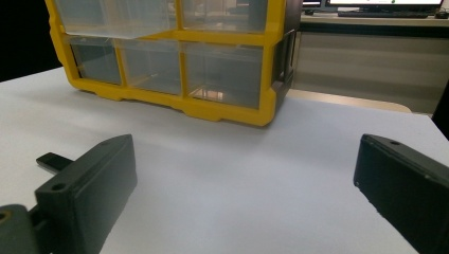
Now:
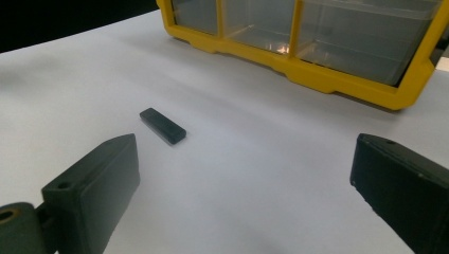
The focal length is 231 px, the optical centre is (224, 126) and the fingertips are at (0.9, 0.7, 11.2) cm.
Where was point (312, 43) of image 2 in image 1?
[202, 85]
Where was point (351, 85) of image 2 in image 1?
[230, 112]
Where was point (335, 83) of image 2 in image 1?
[220, 112]
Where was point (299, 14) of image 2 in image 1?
[184, 62]
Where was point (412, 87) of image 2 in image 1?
[266, 107]
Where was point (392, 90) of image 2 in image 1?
[256, 111]
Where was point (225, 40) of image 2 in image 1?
[129, 88]
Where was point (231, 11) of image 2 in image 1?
[132, 63]
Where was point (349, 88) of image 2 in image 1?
[230, 114]
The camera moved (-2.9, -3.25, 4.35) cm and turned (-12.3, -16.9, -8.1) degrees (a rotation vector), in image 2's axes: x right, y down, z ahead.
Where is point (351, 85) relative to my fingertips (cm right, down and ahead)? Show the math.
Same point in image 1: (230, 112)
Lens distortion: small
With the camera's turn undone = (230, 112) rotated by (12.3, 16.9, 8.1) degrees = (308, 65)
Disparity in x = 308 - 351 = -43 px
Pixels from centre = 308 - 224 = 84 px
Depth = (focal length * move right - pixels from centre * move ahead) / disparity = (231 * (-2.9) - 84 * 4.35) / (-43) = (-669.9 - 365.4) / (-43) = -1035.3 / (-43) = 24.1 cm
Right of the camera = (x - centre x) * depth / focal length = (351 - 224) * 24.1 / 231 = 13.2 cm
Down from the camera = (y - centre y) * depth / focal length = (85 - 126) * 24.1 / 231 = -4.3 cm
Offset = (right, down, depth) - fingertips = (13.2, -4.3, 24.1) - (0.9, 0.7, 11.2) = (12.3, -5.0, 12.9) cm
Between the fingers? no
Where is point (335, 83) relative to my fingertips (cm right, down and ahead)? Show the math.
Same point in image 1: (220, 112)
Lens distortion: small
With the camera's turn undone = (220, 112) rotated by (12.3, 16.9, 8.1) degrees = (297, 64)
Disparity in x = 297 - 335 = -38 px
Pixels from centre = 297 - 224 = 73 px
Depth = (focal length * move right - pixels from centre * move ahead) / disparity = (231 * (-2.9) - 73 * 4.35) / (-38) = (-669.9 - 317.55) / (-38) = -987.45 / (-38) = 26.0 cm
Right of the camera = (x - centre x) * depth / focal length = (335 - 224) * 26.0 / 231 = 12.5 cm
Down from the camera = (y - centre y) * depth / focal length = (83 - 126) * 26.0 / 231 = -4.8 cm
Offset = (right, down, depth) - fingertips = (12.5, -4.8, 26.0) - (0.9, 0.7, 11.2) = (11.6, -5.5, 14.8) cm
Between the fingers? no
